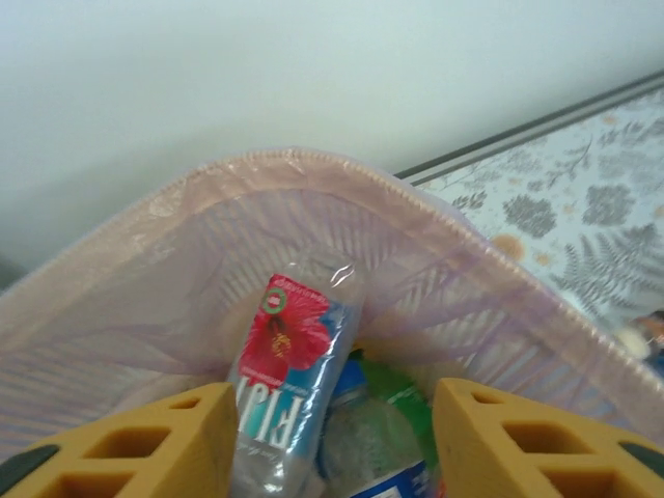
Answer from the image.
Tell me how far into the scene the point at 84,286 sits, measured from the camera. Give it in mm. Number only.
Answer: 202
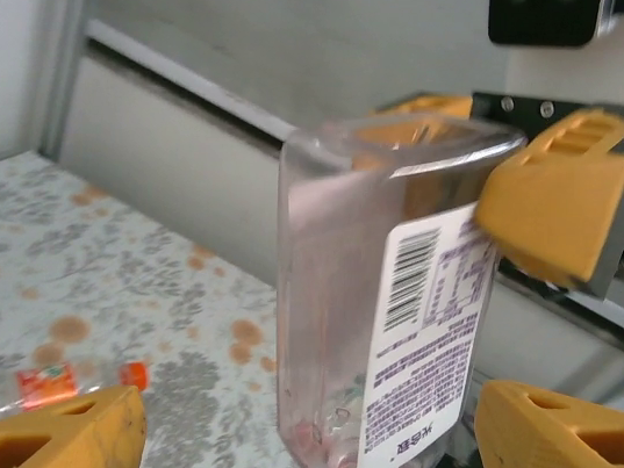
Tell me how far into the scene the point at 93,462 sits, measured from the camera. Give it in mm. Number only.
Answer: 73
